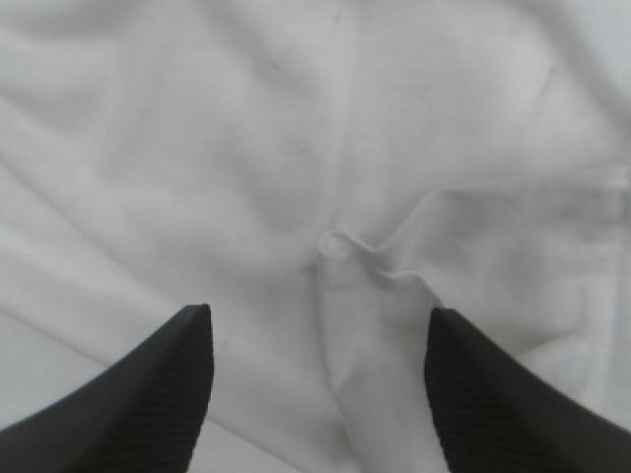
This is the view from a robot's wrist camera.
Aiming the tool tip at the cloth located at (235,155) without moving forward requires 27 mm to the left and 36 mm up.
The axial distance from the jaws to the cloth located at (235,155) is 48 mm.
